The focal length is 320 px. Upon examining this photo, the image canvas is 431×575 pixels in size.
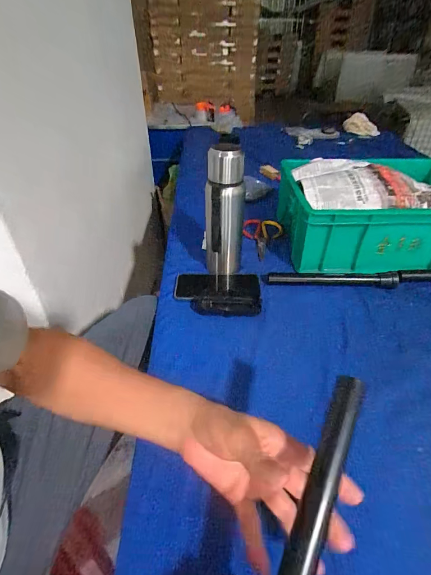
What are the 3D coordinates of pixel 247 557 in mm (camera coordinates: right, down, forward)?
(29, 243, 286)

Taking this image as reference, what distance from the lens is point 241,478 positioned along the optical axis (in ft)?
0.983

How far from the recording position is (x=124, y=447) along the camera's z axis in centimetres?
99.1

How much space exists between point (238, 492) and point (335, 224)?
46.1 centimetres

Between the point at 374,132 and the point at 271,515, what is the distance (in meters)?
1.643

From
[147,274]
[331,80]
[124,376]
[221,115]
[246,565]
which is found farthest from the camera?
[221,115]

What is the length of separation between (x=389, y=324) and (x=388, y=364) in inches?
3.42

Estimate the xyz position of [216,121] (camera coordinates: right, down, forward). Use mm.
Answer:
(4, -839, 1604)

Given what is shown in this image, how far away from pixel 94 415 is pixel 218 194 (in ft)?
1.267

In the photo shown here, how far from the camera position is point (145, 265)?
1351 millimetres

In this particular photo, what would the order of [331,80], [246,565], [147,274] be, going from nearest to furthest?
[246,565]
[331,80]
[147,274]

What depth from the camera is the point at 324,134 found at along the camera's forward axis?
4.555ft

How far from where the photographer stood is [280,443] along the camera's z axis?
296 millimetres

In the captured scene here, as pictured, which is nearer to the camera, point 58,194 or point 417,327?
point 417,327

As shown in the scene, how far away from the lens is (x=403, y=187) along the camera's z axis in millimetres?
642

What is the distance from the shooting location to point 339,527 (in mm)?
280

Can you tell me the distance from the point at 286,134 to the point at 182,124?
1.750 feet

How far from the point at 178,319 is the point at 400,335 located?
36.8 cm

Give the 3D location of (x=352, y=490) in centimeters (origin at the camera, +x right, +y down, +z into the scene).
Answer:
(12.1, 18.0, 28.2)

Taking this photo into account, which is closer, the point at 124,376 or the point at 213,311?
the point at 124,376

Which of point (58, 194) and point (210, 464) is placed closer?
point (210, 464)

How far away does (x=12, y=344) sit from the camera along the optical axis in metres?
0.338

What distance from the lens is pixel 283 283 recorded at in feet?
2.030
